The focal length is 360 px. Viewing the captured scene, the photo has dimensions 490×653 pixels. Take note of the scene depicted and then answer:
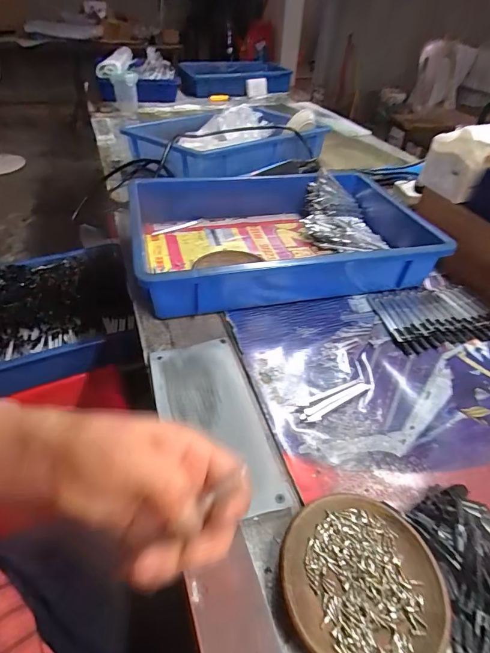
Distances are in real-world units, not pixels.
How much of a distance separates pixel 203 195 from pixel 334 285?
0.965ft

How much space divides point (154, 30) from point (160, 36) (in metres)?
0.048

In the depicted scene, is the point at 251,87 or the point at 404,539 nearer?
the point at 404,539

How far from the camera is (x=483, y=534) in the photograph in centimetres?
28.0

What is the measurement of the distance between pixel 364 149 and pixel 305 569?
1.031 m

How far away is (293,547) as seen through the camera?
0.266 m

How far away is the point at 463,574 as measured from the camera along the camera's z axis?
26.5cm

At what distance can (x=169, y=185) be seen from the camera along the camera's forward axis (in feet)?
1.982

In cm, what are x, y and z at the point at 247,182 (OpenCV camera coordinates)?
(0.4, -25.2, 62.6)

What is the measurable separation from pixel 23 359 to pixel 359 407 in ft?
1.524

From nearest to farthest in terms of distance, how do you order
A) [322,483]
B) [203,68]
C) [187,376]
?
[322,483], [187,376], [203,68]

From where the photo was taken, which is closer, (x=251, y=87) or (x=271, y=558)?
(x=271, y=558)

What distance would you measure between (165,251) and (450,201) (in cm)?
44.0

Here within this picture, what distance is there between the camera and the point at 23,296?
615 mm

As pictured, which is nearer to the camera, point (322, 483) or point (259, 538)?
point (259, 538)

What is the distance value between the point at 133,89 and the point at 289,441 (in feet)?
3.941

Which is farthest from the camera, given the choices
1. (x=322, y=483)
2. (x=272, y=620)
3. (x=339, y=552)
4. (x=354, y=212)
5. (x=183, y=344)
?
(x=354, y=212)

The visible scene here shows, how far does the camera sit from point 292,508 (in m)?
0.298

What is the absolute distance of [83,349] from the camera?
1.789 ft

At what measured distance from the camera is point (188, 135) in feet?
2.515

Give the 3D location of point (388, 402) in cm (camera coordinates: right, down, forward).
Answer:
(15.6, 8.3, 38.9)

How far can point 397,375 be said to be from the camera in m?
0.418

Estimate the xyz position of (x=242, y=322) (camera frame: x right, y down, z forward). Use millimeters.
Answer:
(-3, -5, 465)
